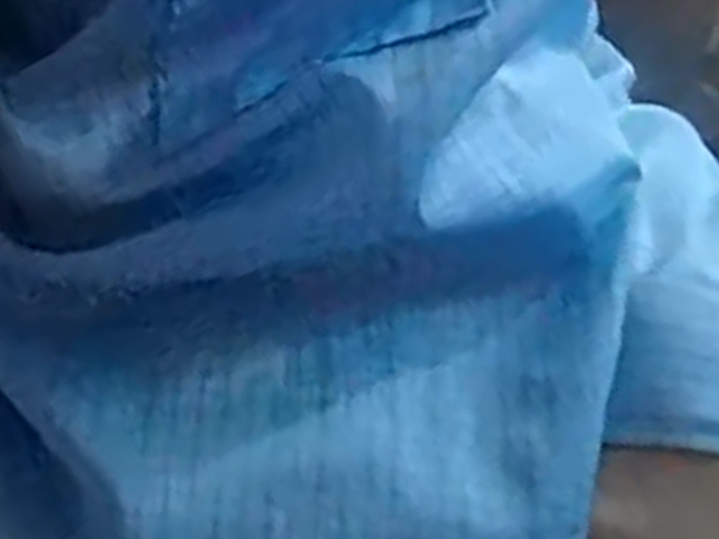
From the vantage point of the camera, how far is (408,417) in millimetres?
272

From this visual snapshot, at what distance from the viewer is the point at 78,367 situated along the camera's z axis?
10.49 inches

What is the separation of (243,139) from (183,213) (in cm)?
2.1

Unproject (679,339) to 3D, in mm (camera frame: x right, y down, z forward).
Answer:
(77, 17, 285)

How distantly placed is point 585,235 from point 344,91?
0.073 metres

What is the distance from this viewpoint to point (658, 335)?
0.285 meters

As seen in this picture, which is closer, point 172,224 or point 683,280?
point 172,224

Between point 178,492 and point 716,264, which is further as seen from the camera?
point 716,264

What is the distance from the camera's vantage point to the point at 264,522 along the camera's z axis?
256 millimetres

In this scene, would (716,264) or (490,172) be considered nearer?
(490,172)

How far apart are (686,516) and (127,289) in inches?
5.32

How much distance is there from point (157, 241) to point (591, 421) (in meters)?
0.106

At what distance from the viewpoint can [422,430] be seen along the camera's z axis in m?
0.271

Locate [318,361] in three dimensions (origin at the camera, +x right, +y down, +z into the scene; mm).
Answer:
(-10, 22, 277)

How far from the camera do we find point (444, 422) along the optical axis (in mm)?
272

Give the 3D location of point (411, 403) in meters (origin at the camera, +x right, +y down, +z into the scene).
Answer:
(0.012, 0.031, 0.274)

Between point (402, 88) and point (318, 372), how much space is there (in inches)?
2.78

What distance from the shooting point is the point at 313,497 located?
259mm

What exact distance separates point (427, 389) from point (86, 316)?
7.9 centimetres

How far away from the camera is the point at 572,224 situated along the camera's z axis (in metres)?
0.282

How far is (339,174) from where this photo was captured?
25.0 centimetres
